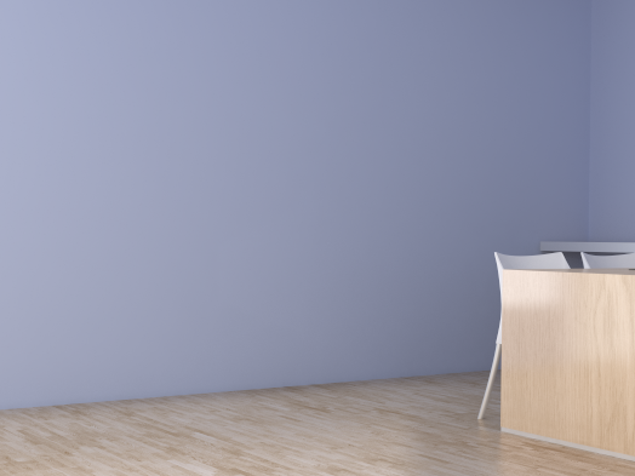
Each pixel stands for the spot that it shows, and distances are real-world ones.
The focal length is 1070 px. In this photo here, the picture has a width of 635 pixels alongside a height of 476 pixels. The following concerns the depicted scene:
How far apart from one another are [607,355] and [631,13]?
143 inches

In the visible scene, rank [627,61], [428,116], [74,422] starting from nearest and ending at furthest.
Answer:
[74,422]
[428,116]
[627,61]

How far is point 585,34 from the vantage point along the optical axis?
739cm

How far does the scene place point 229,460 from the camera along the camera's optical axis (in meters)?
4.08

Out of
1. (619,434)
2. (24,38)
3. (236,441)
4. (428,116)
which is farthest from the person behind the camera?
(428,116)

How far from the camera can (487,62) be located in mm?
6912

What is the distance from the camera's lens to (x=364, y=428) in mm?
4787

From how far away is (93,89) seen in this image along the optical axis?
18.1 ft

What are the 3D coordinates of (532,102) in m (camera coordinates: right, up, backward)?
(1.43, 0.90, -7.13)

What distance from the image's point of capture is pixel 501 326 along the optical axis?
16.3 ft

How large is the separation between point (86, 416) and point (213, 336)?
0.99m

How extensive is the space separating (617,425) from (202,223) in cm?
259

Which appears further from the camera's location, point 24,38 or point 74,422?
point 24,38

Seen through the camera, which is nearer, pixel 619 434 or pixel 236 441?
pixel 619 434

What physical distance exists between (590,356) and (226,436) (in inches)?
61.5

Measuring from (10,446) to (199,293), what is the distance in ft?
5.51

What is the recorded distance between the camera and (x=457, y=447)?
171 inches

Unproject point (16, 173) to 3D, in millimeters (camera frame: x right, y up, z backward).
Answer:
(-1463, 311, -5297)

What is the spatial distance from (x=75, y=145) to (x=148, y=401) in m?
1.35

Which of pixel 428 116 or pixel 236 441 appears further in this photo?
pixel 428 116

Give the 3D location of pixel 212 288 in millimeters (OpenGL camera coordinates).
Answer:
(-569, -278, -5868)

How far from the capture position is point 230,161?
5923mm

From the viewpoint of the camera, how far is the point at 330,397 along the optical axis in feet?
18.7
